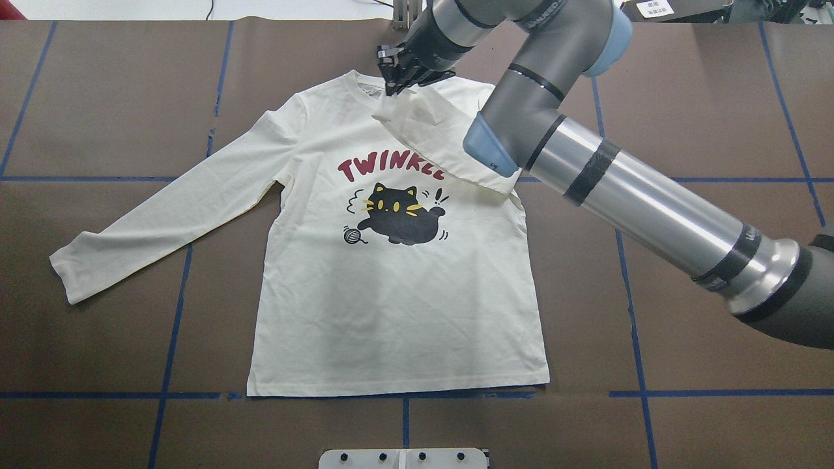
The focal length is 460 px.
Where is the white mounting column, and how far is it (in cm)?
(442, 458), 70.9 cm
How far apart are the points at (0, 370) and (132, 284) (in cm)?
23.6
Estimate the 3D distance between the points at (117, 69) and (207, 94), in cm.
20.9
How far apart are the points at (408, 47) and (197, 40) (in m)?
0.676
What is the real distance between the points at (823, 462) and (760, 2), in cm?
105.9
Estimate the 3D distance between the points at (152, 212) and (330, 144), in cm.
35.8
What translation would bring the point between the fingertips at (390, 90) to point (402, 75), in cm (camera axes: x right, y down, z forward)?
2.2, 0.1, -6.9
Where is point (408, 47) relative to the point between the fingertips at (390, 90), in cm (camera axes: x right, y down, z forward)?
3.1, -1.5, -12.6
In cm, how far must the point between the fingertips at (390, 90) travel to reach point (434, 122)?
14.1
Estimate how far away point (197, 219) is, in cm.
85.9
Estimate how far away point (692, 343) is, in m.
0.791
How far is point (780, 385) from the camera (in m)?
0.769
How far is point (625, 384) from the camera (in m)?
0.765
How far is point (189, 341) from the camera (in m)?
0.785
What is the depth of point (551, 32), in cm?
48.6
